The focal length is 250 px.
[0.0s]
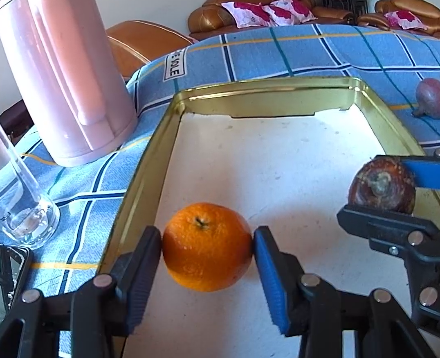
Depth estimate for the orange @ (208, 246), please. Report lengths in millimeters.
Approx. 106 mm

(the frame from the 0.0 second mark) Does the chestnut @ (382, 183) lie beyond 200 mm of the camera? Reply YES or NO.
NO

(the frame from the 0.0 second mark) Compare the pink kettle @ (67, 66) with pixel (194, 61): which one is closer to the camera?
The pink kettle @ (67, 66)

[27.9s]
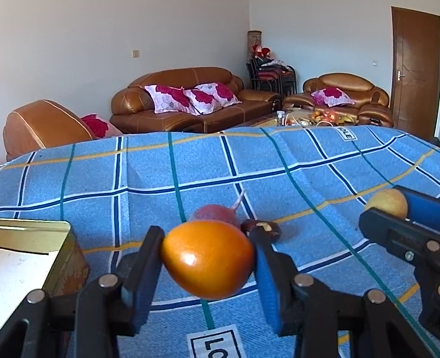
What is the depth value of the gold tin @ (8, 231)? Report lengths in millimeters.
Approx. 197 mm

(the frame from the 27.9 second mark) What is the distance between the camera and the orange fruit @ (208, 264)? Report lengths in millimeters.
Approx. 93 mm

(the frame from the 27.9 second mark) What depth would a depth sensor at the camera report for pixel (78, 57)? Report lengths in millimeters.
Approx. 2005 mm

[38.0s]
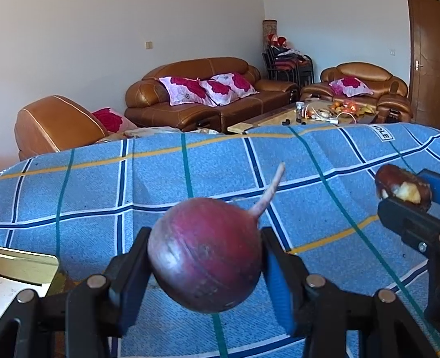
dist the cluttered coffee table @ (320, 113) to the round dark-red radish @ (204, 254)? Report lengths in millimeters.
Approx. 1867 mm

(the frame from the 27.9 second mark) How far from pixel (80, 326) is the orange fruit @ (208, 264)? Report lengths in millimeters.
Approx. 53 mm

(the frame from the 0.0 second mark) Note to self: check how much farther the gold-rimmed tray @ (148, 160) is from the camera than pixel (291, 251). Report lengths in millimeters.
Approx. 29 mm

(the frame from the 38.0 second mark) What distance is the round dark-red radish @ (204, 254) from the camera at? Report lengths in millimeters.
Approx. 86 mm

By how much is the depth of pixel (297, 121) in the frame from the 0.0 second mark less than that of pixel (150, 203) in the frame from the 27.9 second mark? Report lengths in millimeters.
42 mm

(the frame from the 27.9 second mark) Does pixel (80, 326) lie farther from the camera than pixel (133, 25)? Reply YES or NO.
NO

